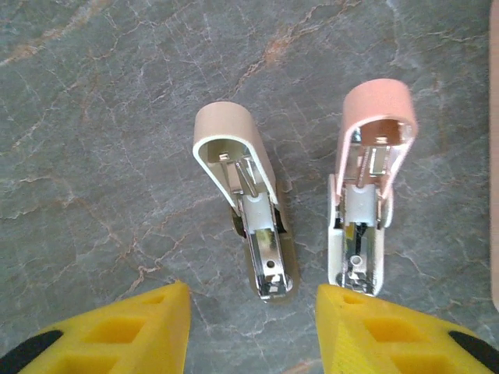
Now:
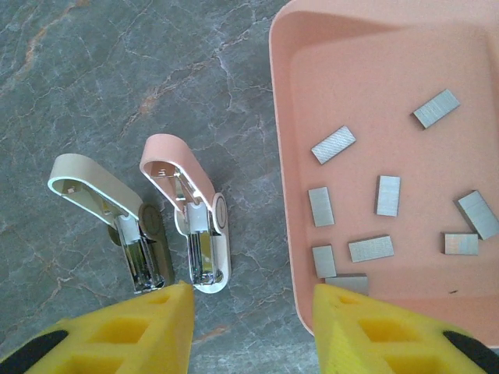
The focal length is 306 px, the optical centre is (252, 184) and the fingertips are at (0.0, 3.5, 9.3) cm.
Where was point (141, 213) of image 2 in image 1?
[278, 194]
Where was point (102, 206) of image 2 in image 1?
[235, 181]
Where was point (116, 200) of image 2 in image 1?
[265, 174]
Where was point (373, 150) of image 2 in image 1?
out of view
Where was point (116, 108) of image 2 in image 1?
[230, 53]
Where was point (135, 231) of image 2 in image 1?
[264, 216]
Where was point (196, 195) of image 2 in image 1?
[382, 175]
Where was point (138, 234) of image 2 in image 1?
[270, 220]
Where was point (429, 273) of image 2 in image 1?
out of view
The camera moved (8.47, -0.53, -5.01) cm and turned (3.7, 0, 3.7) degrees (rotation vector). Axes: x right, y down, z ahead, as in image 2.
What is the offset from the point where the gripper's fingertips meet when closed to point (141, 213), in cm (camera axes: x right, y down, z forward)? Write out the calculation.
In image 1: (278, 194)
Lens distortion: small
Corrected for the turn = (278, 194) rotated by (-3.7, 0, -3.7) degrees = (279, 212)
Disparity in x = 279 − 141 = 138 px
Pixels from centre = 279 − 252 = 27 px
Depth = (focal length × move right − pixels from centre × move ahead) / disparity = (306 × 8.47 − 27 × (-5.01)) / 138 = (2591.82 − (-135.27)) / 138 = 2727.09 / 138 = 19.8 cm
Right of the camera = (x − centre x) × depth / focal length = (141 − 252) × 19.8 / 306 = -7.2 cm
Down from the camera = (y − centre y) × depth / focal length = (213 − 184) × 19.8 / 306 = 1.9 cm
From the fingertips = (right, down, depth) − fingertips = (-7.2, 1.9, 19.8) − (0.0, 3.5, 9.3) = (-7.2, -1.6, 10.5) cm
Between the fingers? no
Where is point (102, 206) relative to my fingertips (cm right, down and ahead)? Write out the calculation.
In image 1: (235, 181)
Lens distortion: small
Corrected for the turn = (235, 181) rotated by (-3.7, 0, -3.7) degrees = (235, 202)
Disparity in x = 235 − 102 = 133 px
Pixels from centre = 235 − 252 = -17 px
Depth = (focal length × move right − pixels from centre × move ahead) / disparity = (306 × 8.47 − (-17) × (-5.01)) / 133 = (2591.82 − 85.17) / 133 = 2506.65 / 133 = 18.8 cm
Right of the camera = (x − centre x) × depth / focal length = (102 − 252) × 18.8 / 306 = -9.2 cm
Down from the camera = (y − centre y) × depth / focal length = (206 − 184) × 18.8 / 306 = 1.4 cm
From the fingertips = (right, down, depth) − fingertips = (-9.2, 1.4, 18.8) − (0.0, 3.5, 9.3) = (-9.2, -2.1, 9.5) cm
Between the fingers? no
